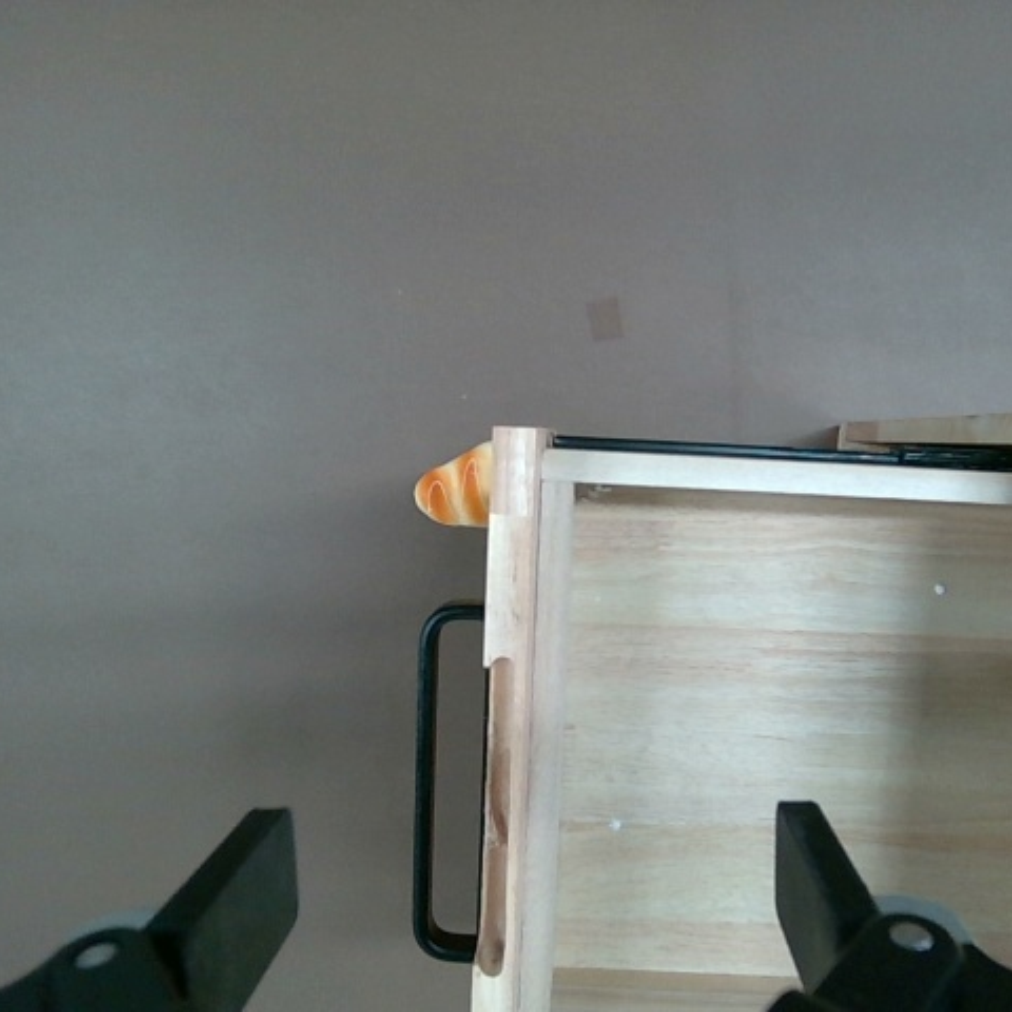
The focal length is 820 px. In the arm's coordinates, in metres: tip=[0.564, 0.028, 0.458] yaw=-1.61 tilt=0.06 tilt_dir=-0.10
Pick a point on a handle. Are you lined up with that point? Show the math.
Handle: at (431, 939)
Where the gripper would land: (557, 600)
Error right in the picture ≈ -0.068 m
Error up in the picture ≈ -0.183 m
Picture right, in the arm's axes = (cos(yaw), sin(yaw)) = (cos(-1.61), sin(-1.61)) = (-0.039, -0.999)
Picture up, in the arm's axes = (-sin(yaw), cos(yaw)) = (0.999, -0.039)
Move = error right * picture right + error up * picture up = -0.068 * (-0.039, -0.999) + (-0.183) * (0.999, -0.039) = (-0.180, 0.075) m
Goal = tip + move = (0.564, 0.028) + (-0.180, 0.075) = (0.384, 0.103) m
Length of the move = sqrt((-0.180)^2 + 0.075^2) = 0.195 m
Lined up (within 0.02 m)? 0.195 >= 0.02, so no
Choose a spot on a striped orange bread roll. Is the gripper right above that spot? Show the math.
Striped orange bread roll: at (454, 490)
Where the gripper would land: (557, 600)
Error right in the picture ≈ -0.080 m
Error up in the picture ≈ 0.028 m
Picture right, in the arm's axes = (cos(yaw), sin(yaw)) = (cos(-1.61), sin(-1.61)) = (-0.039, -0.999)
Picture up, in the arm's axes = (-sin(yaw), cos(yaw)) = (0.999, -0.039)
Move = error right * picture right + error up * picture up = -0.080 * (-0.039, -0.999) + 0.028 * (0.999, -0.039) = (0.031, 0.079) m
Goal = tip + move = (0.564, 0.028) + (0.031, 0.079) = (0.595, 0.107) m
Length of the move = sqrt(0.031^2 + 0.079^2) = 0.085 m
Lined up (within 0.02 m)? 0.085 >= 0.02, so no
